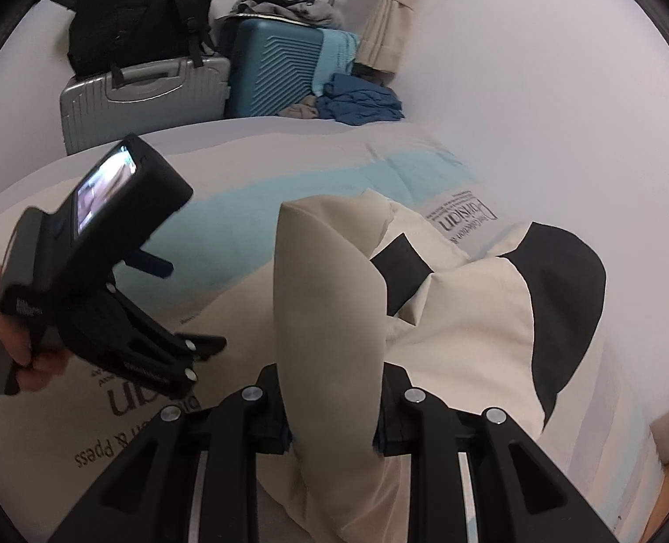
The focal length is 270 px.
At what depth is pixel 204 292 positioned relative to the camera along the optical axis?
0.879 feet

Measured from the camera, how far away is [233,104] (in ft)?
1.953

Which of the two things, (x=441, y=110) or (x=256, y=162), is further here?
(x=441, y=110)

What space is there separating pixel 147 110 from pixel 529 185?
102.4cm

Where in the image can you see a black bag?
(125, 24)

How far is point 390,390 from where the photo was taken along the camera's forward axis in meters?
0.084

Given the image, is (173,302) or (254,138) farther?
(254,138)

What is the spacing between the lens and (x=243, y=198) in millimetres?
372

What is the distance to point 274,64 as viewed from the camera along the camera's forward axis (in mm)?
546

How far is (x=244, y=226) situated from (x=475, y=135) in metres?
0.721

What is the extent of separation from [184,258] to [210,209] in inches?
3.57

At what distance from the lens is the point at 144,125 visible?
46.2 cm

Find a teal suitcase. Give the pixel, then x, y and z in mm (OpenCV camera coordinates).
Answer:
[275,69], at (-155, -541, 558)

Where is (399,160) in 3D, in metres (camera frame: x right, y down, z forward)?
(0.161, -0.275, 0.611)

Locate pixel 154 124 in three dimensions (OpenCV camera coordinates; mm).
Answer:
(-440, -366, 478)

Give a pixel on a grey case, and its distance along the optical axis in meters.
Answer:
(143,104), 0.420 meters

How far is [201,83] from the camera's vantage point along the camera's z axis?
48.0 centimetres

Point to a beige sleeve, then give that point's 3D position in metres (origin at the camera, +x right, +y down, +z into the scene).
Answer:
[323, 297], at (-0.003, 0.007, 0.068)

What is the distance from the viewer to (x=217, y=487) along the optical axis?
0.133 ft

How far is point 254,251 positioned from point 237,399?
26.3 cm

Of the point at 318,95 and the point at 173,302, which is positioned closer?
the point at 173,302
